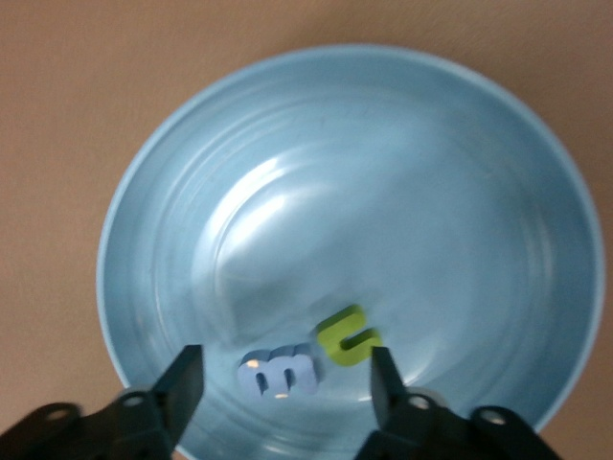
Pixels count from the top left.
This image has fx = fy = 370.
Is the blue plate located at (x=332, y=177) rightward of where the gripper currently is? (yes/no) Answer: yes
